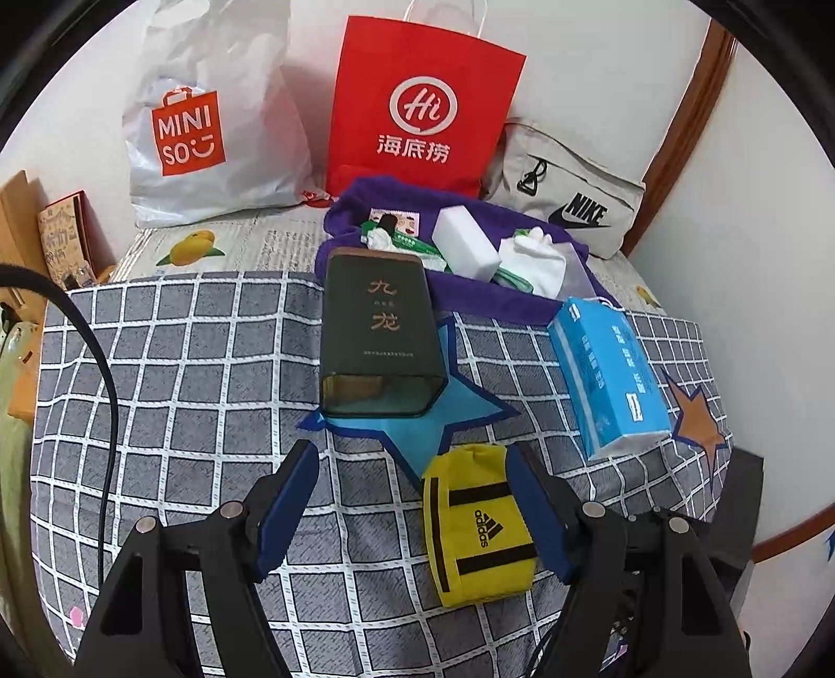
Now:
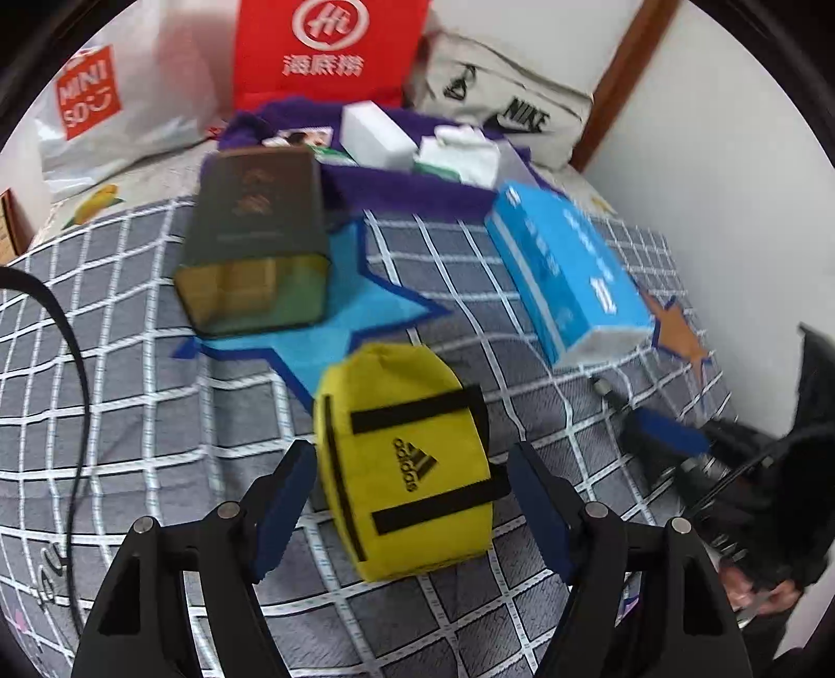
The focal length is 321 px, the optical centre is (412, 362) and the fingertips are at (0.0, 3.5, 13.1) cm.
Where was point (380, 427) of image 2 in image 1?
[468, 502]
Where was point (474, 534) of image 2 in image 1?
[520, 578]
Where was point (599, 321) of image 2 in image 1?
[628, 429]
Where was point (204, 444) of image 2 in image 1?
[333, 502]
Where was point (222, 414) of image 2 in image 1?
[344, 480]
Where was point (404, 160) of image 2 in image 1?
[490, 271]
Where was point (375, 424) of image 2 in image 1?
[464, 500]
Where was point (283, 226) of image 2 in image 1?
[412, 349]
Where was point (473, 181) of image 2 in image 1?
[542, 290]
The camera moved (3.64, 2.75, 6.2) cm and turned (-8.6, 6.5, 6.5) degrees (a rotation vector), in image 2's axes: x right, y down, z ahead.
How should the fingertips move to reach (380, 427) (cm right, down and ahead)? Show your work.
Match in image 1: (468, 502)
Lens distortion: too large to triangulate
Depth by eye ≈ 14.4 cm
Right of the camera = (x - centre x) · depth / focal length = (380 - 412) · 14.4 / 321 = -1.4 cm
Down from the camera = (y - centre y) · depth / focal length = (427 - 362) · 14.4 / 321 = 2.9 cm
From the fingertips = (right, down, depth) - fingertips = (-1.4, 2.9, 14.4) - (0.0, 3.5, 13.1) = (-1.4, -0.6, 1.3) cm
Between the fingers? maybe
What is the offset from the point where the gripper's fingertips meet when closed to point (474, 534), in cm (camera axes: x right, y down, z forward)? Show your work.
Match in image 1: (520, 578)
Lens distortion: too large to triangulate
Depth by eye ≈ 12.8 cm
Right of the camera ≈ 2.8 cm
Down from the camera ≈ 7.8 cm
From the fingertips = (right, down, depth) - fingertips = (2.8, 7.8, 12.8) - (0.0, 3.5, 13.1) = (2.8, 4.3, -0.3) cm
Between the fingers? no
